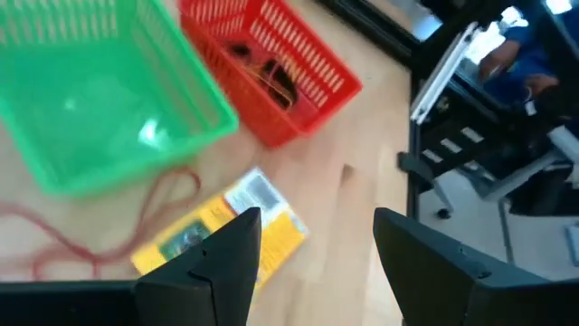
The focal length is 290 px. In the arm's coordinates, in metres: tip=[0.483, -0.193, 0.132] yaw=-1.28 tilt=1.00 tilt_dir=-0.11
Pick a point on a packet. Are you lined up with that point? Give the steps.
Packet: pixel (279, 237)
Where the gripper would land if lowered straight down: (212, 274)
Gap right in the image: about 0.043 m
Gap up in the image: about 0.029 m
Image right, in the arm's axes = (cos(yaw), sin(yaw)) = (cos(-1.28), sin(-1.28)) = (0.287, -0.958)
Image up, in the arm's axes = (-sin(yaw), cos(yaw)) = (0.958, 0.287)
Move = gap right * image right + gap up * image up = 0.043 * (0.287, -0.958) + 0.029 * (0.958, 0.287) = (0.040, -0.033) m
New position = tip + move = (0.483, -0.193) + (0.040, -0.033) = (0.523, -0.226) m
Distance to move = sqrt(0.040^2 + (-0.033)^2) = 0.052 m
Lined up (within 0.02 m)? 0.052 >= 0.02, so no
